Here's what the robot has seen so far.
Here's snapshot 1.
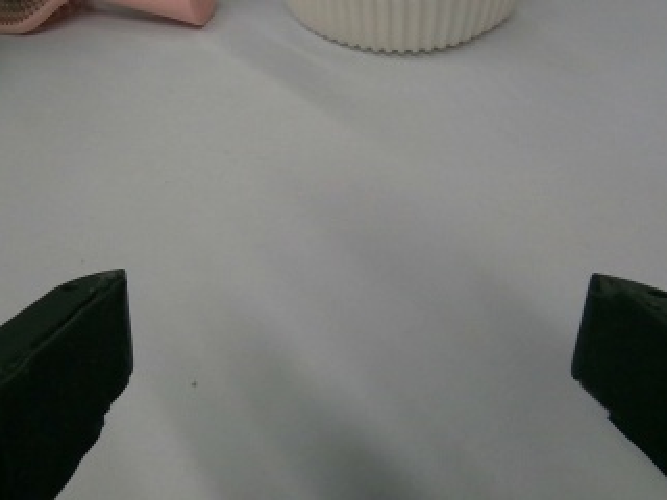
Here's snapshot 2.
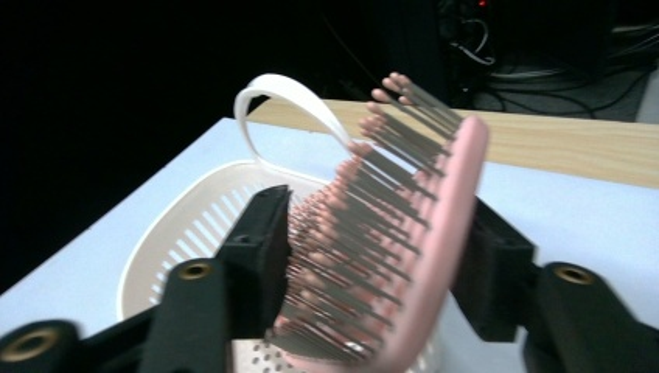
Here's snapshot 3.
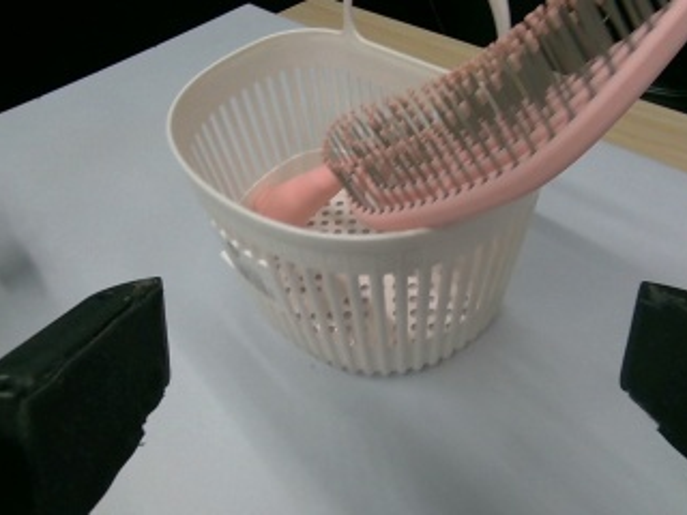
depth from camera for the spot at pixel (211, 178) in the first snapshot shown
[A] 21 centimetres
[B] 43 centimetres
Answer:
[A] 21 centimetres
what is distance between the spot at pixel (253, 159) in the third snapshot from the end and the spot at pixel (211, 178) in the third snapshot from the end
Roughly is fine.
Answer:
2 centimetres
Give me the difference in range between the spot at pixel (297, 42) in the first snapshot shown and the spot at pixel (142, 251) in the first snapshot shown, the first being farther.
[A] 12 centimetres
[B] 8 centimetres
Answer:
[B] 8 centimetres
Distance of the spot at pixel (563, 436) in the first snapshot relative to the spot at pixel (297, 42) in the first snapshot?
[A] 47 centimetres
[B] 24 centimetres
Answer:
[B] 24 centimetres
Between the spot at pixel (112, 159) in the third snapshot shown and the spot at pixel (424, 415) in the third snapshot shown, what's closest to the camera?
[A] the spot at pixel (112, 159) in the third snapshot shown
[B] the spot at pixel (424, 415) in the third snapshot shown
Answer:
[B] the spot at pixel (424, 415) in the third snapshot shown
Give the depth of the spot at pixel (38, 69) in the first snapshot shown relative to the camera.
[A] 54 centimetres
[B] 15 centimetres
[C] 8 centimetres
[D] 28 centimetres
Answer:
[D] 28 centimetres
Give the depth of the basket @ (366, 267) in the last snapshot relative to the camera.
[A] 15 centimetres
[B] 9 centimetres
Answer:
[A] 15 centimetres
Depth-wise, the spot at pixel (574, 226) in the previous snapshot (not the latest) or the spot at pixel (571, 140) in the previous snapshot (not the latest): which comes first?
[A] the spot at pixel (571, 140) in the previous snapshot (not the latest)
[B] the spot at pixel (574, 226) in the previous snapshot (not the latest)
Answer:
[B] the spot at pixel (574, 226) in the previous snapshot (not the latest)
